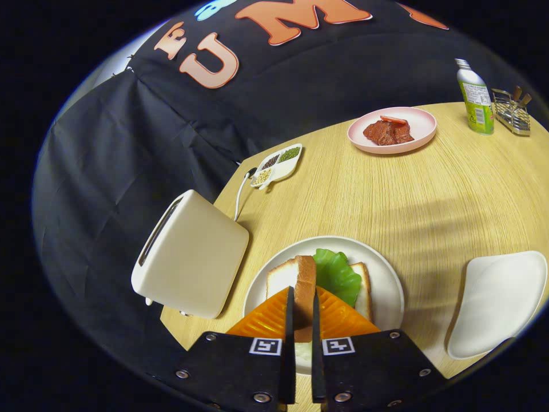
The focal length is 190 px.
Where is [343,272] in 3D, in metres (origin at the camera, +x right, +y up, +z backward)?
(0.072, -0.081, -0.177)

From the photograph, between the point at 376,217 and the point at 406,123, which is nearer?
the point at 376,217

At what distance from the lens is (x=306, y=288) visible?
127mm

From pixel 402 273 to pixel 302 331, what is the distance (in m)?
0.136

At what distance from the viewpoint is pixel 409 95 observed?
362 millimetres

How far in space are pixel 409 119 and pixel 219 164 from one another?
0.969m

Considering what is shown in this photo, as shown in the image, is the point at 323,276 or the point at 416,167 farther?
the point at 416,167

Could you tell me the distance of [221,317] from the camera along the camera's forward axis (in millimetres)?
275

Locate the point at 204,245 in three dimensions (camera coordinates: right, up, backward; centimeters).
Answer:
(-11.4, -7.0, -28.1)

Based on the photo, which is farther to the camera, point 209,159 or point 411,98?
point 209,159

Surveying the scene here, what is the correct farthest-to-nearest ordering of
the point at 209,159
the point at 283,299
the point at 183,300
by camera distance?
the point at 209,159 → the point at 183,300 → the point at 283,299

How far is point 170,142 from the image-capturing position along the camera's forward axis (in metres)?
0.920

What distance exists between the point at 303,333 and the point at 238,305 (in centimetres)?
20.5

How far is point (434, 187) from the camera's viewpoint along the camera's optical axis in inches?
7.53

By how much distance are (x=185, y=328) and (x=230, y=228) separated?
0.309 metres

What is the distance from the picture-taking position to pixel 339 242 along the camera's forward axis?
208 mm

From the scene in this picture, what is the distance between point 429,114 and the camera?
24.3 cm

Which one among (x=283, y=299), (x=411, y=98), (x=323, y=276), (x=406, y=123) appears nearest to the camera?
(x=283, y=299)

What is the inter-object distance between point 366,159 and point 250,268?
0.321 meters

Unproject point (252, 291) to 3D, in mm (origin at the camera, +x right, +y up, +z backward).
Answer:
(-35, -136, -237)

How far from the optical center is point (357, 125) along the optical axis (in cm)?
39.0

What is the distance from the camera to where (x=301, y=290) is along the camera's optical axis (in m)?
0.125

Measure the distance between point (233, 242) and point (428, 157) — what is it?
1.258ft
